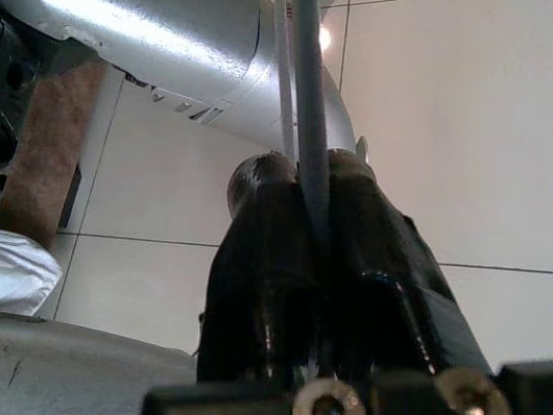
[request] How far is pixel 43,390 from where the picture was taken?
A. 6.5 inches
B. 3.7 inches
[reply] A.
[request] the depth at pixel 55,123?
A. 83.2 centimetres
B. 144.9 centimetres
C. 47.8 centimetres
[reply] A.
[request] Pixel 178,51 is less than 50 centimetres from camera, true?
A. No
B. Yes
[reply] B.
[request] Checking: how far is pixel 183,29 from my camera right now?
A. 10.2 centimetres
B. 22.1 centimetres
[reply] B.
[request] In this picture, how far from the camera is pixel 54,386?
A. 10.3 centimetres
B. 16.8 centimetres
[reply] B.
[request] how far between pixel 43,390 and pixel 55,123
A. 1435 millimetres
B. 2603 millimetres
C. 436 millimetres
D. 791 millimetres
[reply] D.
